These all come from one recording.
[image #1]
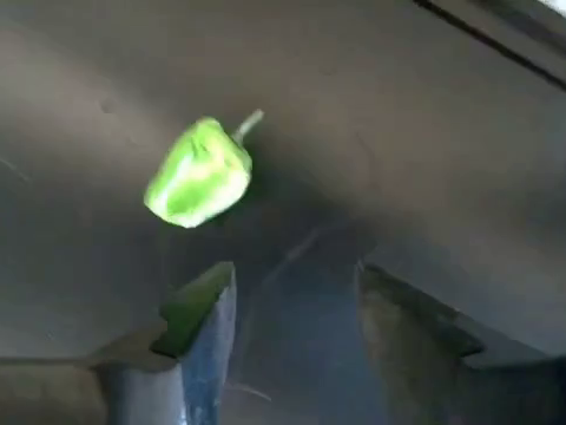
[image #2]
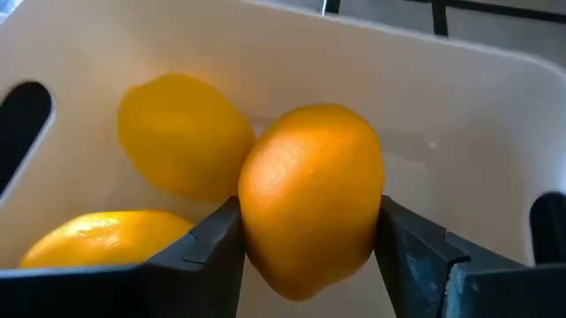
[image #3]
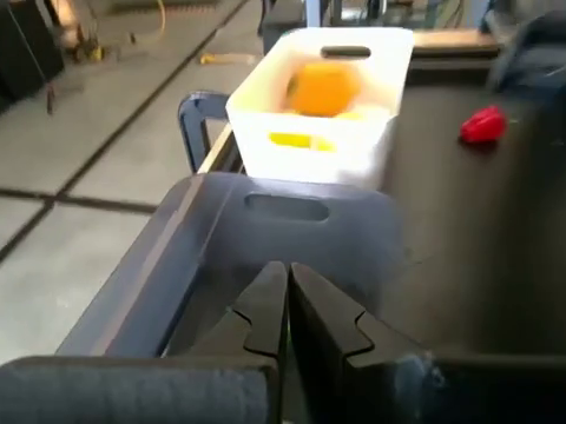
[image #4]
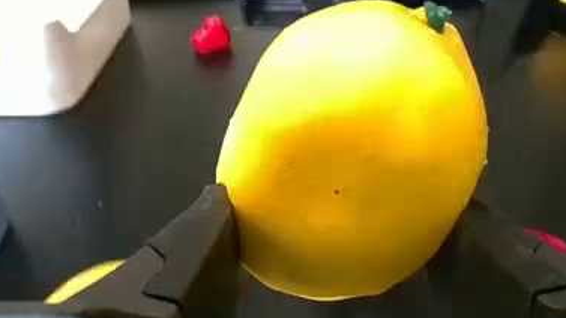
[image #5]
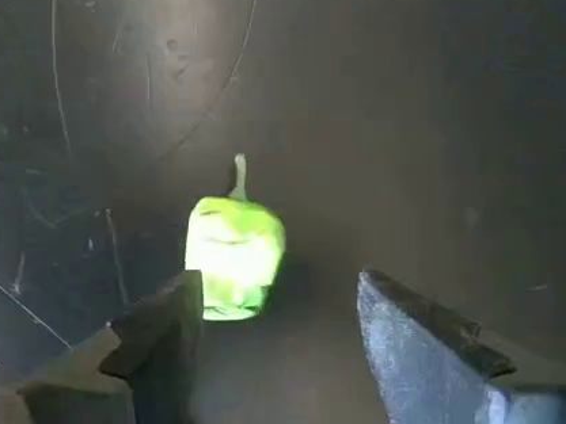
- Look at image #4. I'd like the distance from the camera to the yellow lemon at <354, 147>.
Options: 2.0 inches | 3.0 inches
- 3.0 inches
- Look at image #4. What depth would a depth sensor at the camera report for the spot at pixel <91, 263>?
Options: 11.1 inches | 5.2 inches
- 11.1 inches
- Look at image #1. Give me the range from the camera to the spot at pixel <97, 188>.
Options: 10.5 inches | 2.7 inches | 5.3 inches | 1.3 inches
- 5.3 inches
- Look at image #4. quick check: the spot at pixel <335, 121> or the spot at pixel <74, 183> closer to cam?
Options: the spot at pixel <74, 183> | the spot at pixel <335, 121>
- the spot at pixel <335, 121>
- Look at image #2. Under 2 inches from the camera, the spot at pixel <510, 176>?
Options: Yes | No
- No
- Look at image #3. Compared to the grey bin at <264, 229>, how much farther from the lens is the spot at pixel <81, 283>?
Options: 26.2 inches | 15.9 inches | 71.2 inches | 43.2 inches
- 43.2 inches
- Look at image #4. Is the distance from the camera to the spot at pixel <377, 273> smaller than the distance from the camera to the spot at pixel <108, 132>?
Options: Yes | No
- Yes
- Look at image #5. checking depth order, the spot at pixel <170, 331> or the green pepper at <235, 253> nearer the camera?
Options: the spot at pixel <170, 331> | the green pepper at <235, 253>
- the spot at pixel <170, 331>
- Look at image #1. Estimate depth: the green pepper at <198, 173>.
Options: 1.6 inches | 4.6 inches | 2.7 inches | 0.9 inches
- 4.6 inches
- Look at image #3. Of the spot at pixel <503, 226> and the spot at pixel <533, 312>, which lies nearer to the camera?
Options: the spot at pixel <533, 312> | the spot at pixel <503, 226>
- the spot at pixel <533, 312>
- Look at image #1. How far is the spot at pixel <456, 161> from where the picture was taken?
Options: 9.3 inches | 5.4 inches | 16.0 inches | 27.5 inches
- 5.4 inches
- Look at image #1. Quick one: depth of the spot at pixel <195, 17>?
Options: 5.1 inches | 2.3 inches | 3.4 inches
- 5.1 inches
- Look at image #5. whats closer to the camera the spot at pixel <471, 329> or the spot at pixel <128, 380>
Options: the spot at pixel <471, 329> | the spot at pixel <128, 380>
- the spot at pixel <128, 380>
